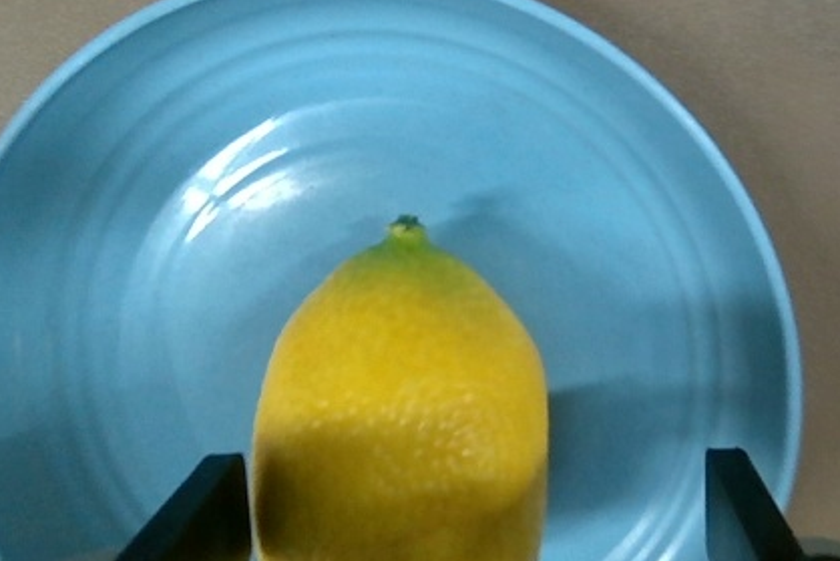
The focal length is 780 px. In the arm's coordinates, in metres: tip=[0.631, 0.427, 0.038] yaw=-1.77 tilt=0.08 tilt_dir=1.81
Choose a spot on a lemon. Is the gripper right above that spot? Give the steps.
Lemon: at (402, 405)
Spot straight below the gripper: (480, 461)
Gap right in the picture ≈ -0.011 m
Gap up in the picture ≈ 0.021 m
Picture right, in the arm's axes = (cos(yaw), sin(yaw)) = (cos(-1.77), sin(-1.77)) = (-0.198, -0.980)
Picture up, in the arm's axes = (-sin(yaw), cos(yaw)) = (0.980, -0.198)
Move = gap right · picture right + gap up · picture up = -0.011 · (-0.198, -0.980) + 0.021 · (0.980, -0.198) = (0.023, 0.007) m
Target = tip + move = (0.631, 0.427) + (0.023, 0.007) = (0.654, 0.434) m
Distance to move = √(0.023² + 0.007²) = 0.024 m
Lined up (within 0.02 m)? 0.024 ≥ 0.02, so no
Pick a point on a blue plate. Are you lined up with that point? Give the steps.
Blue plate: at (242, 133)
Spot straight below the gripper: (480, 461)
Gap right in the picture ≈ -0.059 m
Gap up in the picture ≈ 0.068 m
Picture right, in the arm's axes = (cos(yaw), sin(yaw)) = (cos(-1.77), sin(-1.77)) = (-0.198, -0.980)
Picture up, in the arm's axes = (-sin(yaw), cos(yaw)) = (0.980, -0.198)
Move = gap right · picture right + gap up · picture up = -0.059 · (-0.198, -0.980) + 0.068 · (0.980, -0.198) = (0.078, 0.044) m
Target = tip + move = (0.631, 0.427) + (0.078, 0.044) = (0.709, 0.471) m
Distance to move = √(0.078² + 0.044²) = 0.090 m
Lined up (within 0.02 m)? 0.090 ≥ 0.02, so no
